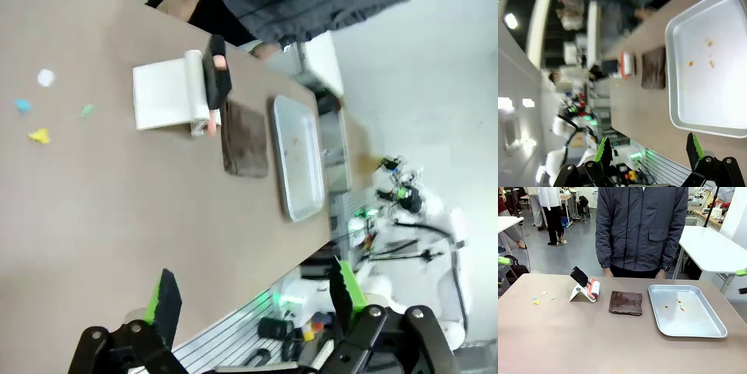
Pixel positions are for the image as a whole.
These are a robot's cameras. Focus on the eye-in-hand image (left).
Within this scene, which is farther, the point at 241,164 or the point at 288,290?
the point at 288,290

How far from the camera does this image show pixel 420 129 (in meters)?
3.256

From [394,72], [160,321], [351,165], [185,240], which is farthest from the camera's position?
[394,72]

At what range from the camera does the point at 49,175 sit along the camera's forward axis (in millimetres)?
272

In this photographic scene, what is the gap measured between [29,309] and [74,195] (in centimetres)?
15.2

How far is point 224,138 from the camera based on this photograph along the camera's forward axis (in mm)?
561

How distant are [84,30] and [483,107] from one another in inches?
166.76

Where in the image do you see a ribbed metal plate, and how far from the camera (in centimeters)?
[226,343], 72.4 centimeters

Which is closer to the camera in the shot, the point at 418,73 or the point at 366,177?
the point at 366,177

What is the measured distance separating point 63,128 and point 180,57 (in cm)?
27.4

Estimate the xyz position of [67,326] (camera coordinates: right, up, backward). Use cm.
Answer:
(-22.9, -15.3, -26.7)

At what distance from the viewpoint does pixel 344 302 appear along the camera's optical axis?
11.3 cm

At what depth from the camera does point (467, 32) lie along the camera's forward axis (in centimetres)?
218.3

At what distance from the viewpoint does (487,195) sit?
281.1 cm

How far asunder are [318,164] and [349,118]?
4.792 feet

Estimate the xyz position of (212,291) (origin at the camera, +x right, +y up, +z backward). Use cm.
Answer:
(-7.9, -16.6, -50.0)

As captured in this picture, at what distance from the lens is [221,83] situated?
1.083ft

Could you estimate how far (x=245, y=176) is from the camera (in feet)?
2.042
